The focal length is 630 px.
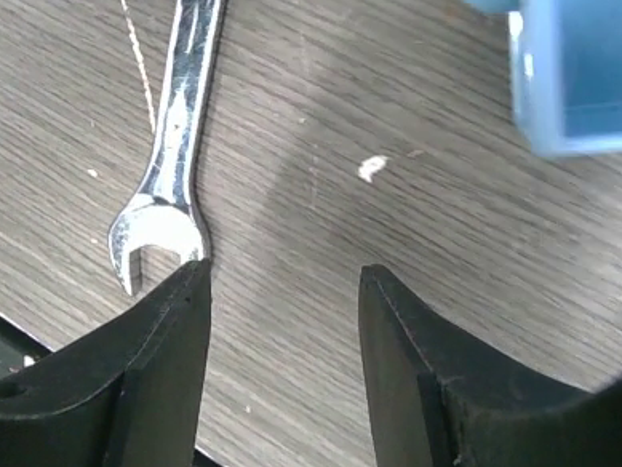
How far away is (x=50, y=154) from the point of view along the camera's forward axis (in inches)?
8.22

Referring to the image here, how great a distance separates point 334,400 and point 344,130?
0.279 feet

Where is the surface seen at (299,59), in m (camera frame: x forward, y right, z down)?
(0.181, -0.003, -0.051)

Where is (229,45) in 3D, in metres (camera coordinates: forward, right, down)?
(0.185, -0.025, -0.056)

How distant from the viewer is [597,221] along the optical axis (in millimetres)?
171

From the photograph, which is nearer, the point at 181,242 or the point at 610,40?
the point at 610,40

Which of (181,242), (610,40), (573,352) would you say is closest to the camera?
(610,40)

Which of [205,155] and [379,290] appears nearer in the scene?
[379,290]

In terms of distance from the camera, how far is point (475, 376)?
8.2 centimetres

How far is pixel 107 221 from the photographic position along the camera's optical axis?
0.209 meters

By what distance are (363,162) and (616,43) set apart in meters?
0.072

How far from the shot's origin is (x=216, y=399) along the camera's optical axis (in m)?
0.213

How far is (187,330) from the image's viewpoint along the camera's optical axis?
0.117m

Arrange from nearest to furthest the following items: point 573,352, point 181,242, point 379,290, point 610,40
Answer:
point 379,290
point 610,40
point 573,352
point 181,242

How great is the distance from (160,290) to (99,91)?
3.99 inches

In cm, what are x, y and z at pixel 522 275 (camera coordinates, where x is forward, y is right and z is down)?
(17.9, 5.9, 1.2)

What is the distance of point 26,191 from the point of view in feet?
0.703

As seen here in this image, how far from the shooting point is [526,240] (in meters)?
0.176

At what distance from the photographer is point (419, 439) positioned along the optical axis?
0.260ft

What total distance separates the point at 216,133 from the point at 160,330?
10.3cm

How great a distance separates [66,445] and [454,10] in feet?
0.491

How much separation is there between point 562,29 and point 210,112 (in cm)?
10.2

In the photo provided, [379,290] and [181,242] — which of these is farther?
[181,242]
